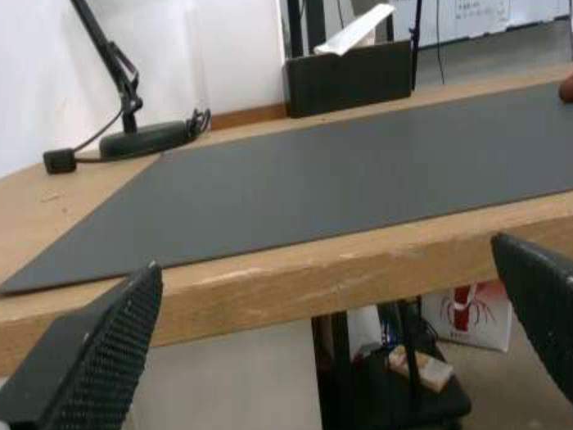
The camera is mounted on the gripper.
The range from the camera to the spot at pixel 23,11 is 29.9 in.
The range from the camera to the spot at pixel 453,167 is 11.7 in.
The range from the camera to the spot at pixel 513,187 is 9.4 in.
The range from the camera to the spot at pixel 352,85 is 29.1 in.
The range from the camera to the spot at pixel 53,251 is 11.3 in.
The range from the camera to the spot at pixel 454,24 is 106.3 in.
